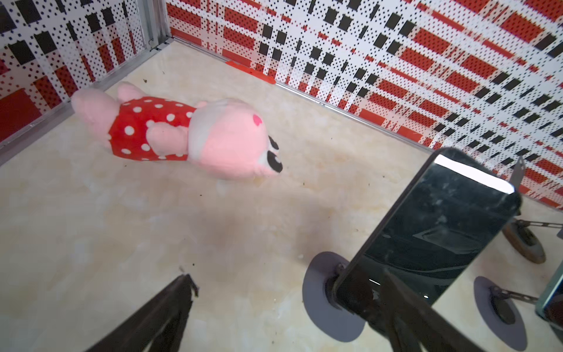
Question: Answer right or left: where is the pink plush toy relative to the phone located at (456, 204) in the photo?
Answer: Left.

Question: Should the gripper move down or up in the image if it needs to close in on the pink plush toy?
Answer: Up.

Question: Would the fingertips move past the pink plush toy with the gripper advancing 23 cm? True or false?
Answer: True.

